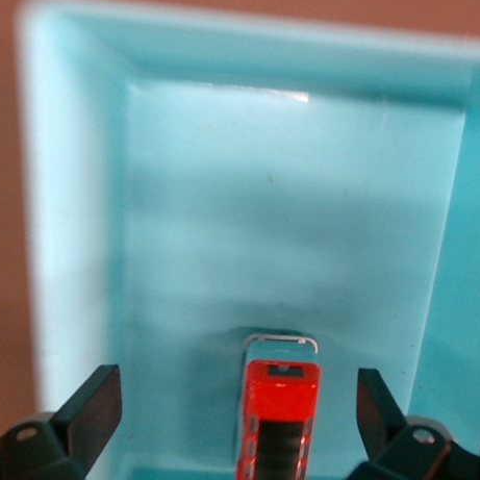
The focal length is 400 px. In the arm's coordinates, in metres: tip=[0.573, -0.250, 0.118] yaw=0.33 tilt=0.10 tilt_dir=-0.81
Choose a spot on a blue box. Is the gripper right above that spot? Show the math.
Blue box: pixel (372, 191)
Where the gripper would land: (244, 280)
Error right in the picture ≈ 0.089 m
Error up in the picture ≈ 0.063 m
Picture right, in the arm's axes = (cos(yaw), sin(yaw)) = (cos(0.33), sin(0.33)) = (0.946, 0.324)
Picture up, in the arm's axes = (-sin(yaw), cos(yaw)) = (-0.324, 0.946)
Move = error right × picture right + error up × picture up = 0.089 × (0.946, 0.324) + 0.063 × (-0.324, 0.946) = (0.064, 0.088) m
Goal = tip + move = (0.573, -0.250) + (0.064, 0.088) = (0.637, -0.162) m
Length of the move = √(0.064² + 0.088²) = 0.109 m
Lined up (within 0.02 m)? 0.109 ≥ 0.02, so no
